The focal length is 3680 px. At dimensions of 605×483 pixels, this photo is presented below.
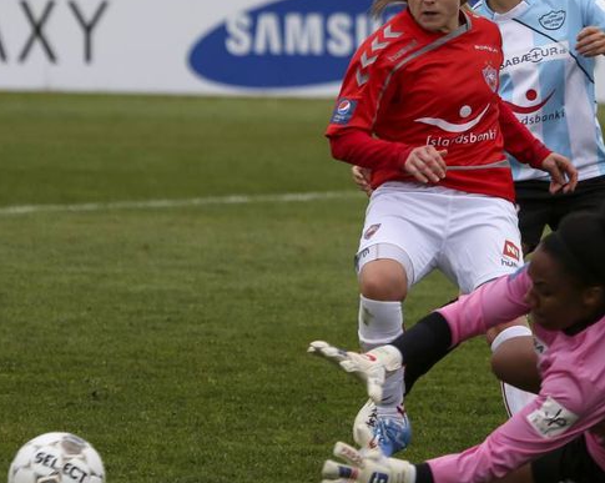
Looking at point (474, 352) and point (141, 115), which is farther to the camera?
point (141, 115)

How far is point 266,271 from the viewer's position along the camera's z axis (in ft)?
71.5

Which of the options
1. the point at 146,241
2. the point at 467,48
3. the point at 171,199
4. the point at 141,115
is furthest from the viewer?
the point at 141,115

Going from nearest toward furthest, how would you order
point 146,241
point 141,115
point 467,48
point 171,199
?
point 467,48, point 146,241, point 171,199, point 141,115

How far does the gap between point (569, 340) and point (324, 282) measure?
10.5 meters

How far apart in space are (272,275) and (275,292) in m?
1.21

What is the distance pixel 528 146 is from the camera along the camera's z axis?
13371 mm

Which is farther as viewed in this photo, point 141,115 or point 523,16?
point 141,115

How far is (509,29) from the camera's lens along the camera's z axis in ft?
46.6

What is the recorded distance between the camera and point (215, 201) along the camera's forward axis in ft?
92.7

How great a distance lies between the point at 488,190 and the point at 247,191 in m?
16.6

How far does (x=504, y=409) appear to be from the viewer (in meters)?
14.5

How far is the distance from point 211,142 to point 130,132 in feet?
6.18

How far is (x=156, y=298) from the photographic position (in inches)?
778

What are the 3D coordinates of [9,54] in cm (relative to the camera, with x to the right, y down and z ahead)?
(-365, -233, 4581)

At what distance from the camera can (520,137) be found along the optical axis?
1337cm

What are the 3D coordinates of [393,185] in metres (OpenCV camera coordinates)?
(0.32, -0.20, 12.97)

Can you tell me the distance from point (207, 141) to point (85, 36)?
9049 mm

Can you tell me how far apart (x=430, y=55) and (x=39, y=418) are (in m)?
2.30

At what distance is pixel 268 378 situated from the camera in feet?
51.4

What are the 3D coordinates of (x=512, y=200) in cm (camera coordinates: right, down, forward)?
(75, -15, 1316)

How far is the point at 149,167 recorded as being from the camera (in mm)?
32407

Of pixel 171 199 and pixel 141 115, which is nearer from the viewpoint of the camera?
pixel 171 199
